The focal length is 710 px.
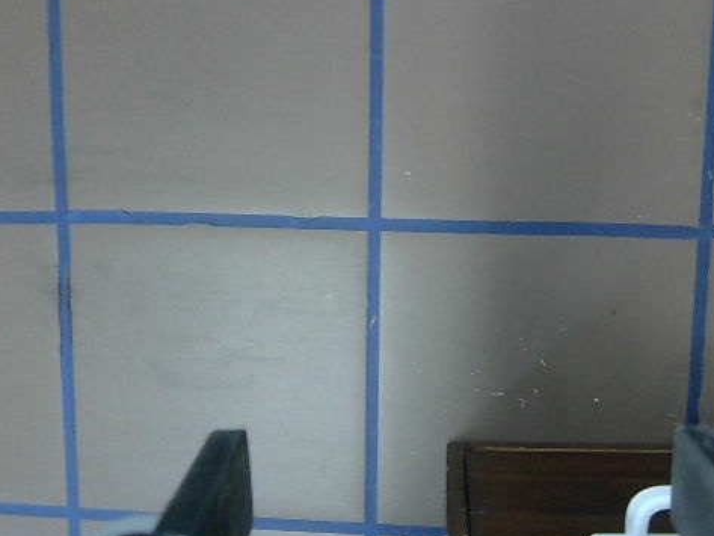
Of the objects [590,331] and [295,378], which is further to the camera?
[295,378]

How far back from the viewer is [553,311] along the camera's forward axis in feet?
1.67

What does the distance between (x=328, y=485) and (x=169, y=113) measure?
0.998 ft

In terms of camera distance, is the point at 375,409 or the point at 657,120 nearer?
the point at 657,120

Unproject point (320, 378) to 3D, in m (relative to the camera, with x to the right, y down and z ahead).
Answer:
(-0.027, 0.083, 0.538)

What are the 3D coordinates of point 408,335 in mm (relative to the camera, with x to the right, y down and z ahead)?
(38, 51, 525)

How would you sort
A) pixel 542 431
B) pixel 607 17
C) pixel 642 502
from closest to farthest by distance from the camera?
pixel 642 502
pixel 607 17
pixel 542 431

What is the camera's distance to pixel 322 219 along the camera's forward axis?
525 millimetres

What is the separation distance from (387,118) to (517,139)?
95mm

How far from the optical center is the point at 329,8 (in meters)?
0.51

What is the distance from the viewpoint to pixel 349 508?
0.55 meters

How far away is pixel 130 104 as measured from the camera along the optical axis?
0.54 meters

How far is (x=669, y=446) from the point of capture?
0.50 metres

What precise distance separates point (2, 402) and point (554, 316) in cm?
43.4

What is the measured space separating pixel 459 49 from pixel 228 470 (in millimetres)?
426

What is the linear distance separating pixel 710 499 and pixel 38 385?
21.64 inches

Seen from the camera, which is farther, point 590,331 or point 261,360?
point 261,360

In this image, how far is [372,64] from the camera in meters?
0.51

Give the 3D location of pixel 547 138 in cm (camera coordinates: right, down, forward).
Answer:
(13.6, -9.3, 49.6)

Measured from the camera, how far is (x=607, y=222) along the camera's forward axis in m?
0.50

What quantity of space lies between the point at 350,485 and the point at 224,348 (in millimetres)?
143

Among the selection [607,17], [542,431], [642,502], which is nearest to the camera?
[642,502]

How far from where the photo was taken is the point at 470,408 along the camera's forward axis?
1.721 ft
